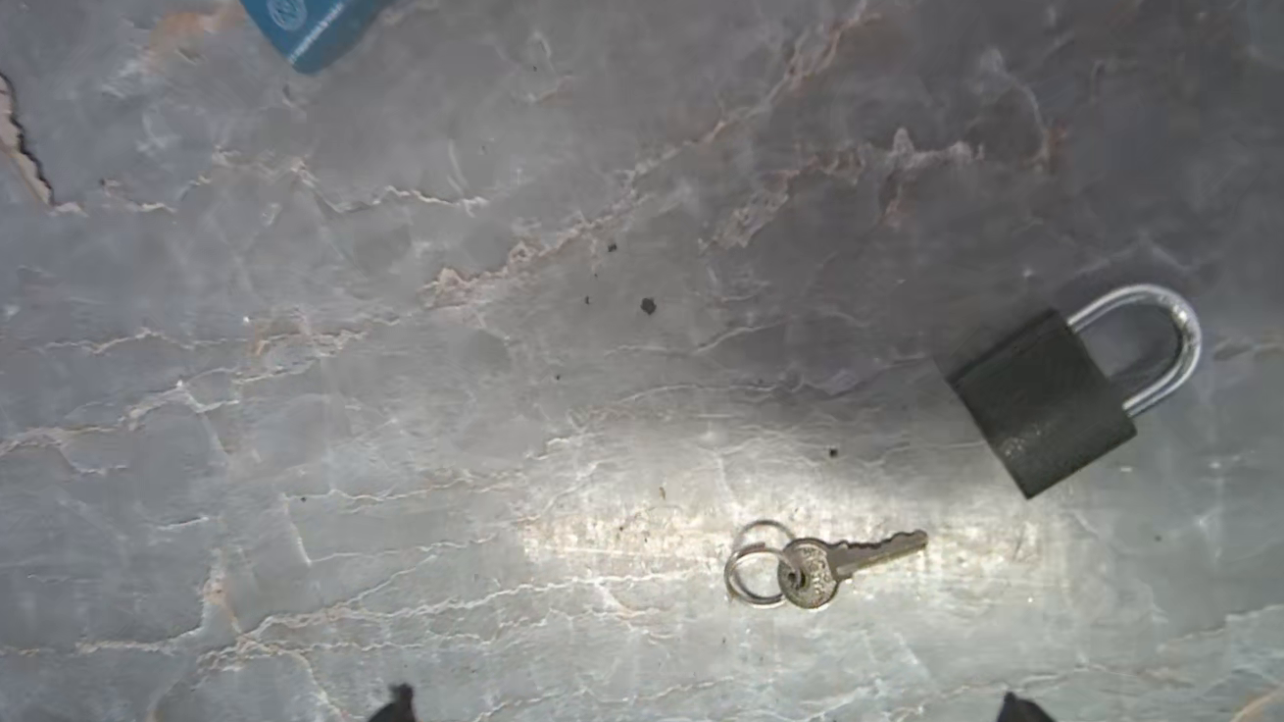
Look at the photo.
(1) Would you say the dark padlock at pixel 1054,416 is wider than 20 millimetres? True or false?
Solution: True
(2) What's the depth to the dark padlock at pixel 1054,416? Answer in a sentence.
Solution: The camera is 149 millimetres from the dark padlock at pixel 1054,416.
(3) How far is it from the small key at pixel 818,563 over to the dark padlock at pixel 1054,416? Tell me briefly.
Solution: Somewhere around 67 millimetres.
